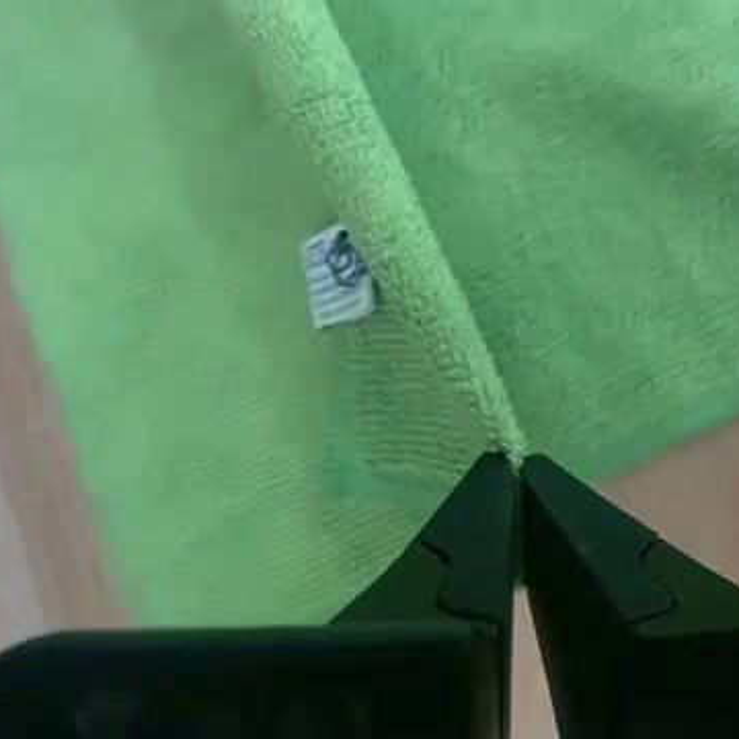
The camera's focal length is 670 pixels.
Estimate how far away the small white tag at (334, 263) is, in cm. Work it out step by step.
Real size ≈ 2.3 cm
Edges: (327, 229), (348, 323)
Size in pixels = √((348 - 327)² + (323 - 229)²) = 96 px
Depth = focal length × real size / size in pixels = 670 × 2.3 / 96 = 16.1 cm
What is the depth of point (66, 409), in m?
0.188
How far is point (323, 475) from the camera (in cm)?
15.8
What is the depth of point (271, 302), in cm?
16.6
